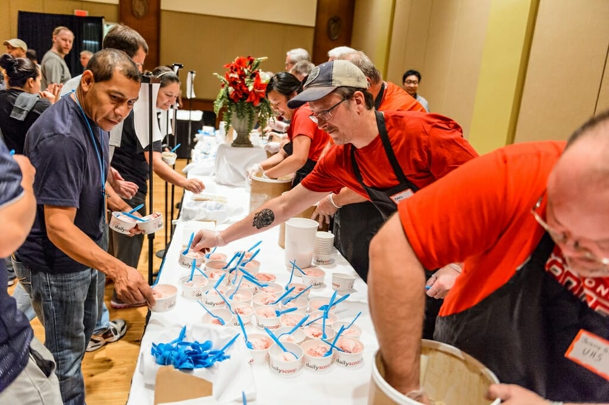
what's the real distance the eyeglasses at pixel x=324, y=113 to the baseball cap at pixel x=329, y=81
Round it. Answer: ~0.1 m
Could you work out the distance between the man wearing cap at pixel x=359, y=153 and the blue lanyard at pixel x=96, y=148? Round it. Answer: ~0.9 m
